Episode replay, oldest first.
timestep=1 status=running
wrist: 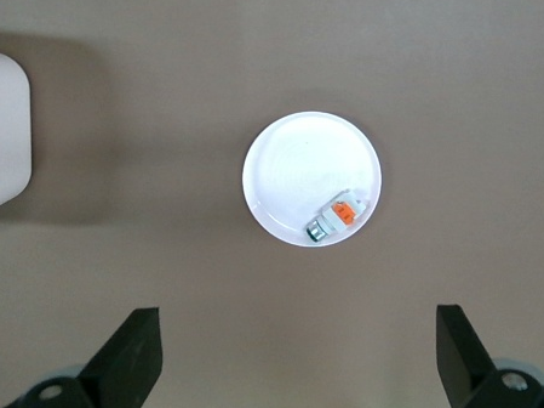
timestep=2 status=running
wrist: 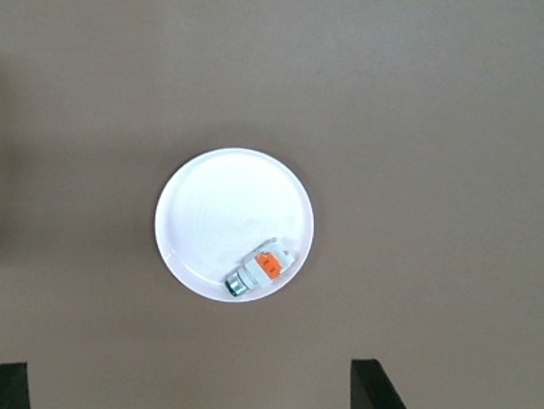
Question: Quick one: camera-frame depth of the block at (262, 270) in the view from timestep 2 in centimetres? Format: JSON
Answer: {"answer_cm": 63.6}

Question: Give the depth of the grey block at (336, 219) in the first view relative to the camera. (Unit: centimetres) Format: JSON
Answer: {"answer_cm": 62.5}

